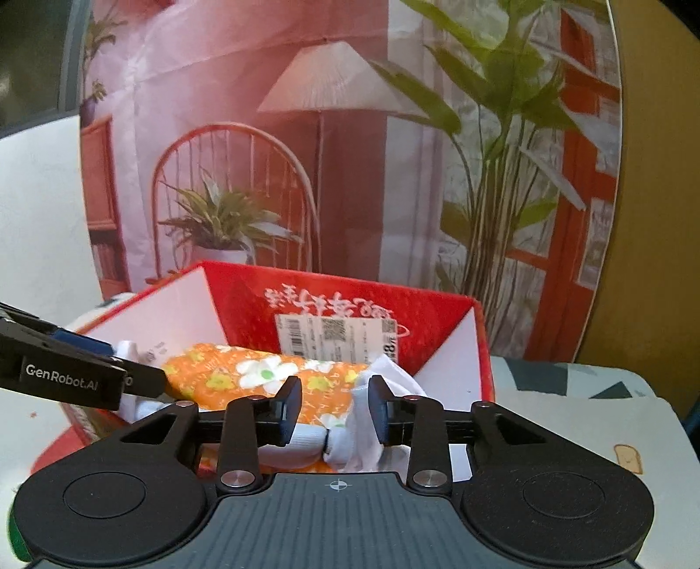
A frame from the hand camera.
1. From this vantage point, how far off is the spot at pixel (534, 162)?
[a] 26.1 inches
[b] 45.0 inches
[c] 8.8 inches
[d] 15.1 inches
d
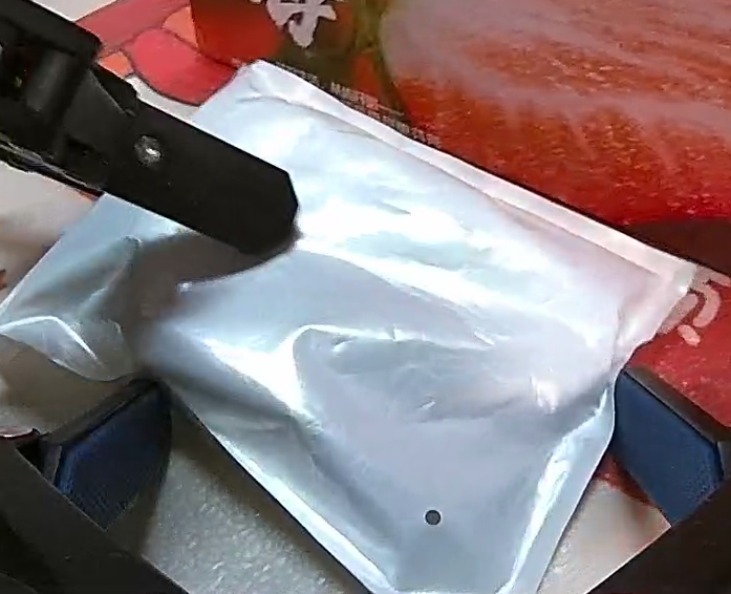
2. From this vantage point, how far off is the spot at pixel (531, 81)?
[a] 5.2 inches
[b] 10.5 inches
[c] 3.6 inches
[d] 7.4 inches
d
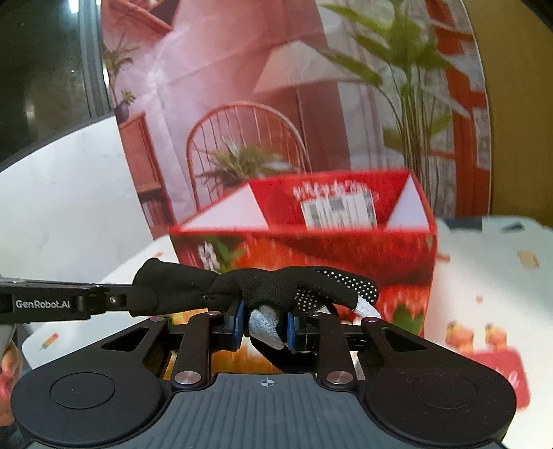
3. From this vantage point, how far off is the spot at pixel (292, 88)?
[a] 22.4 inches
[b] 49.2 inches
a
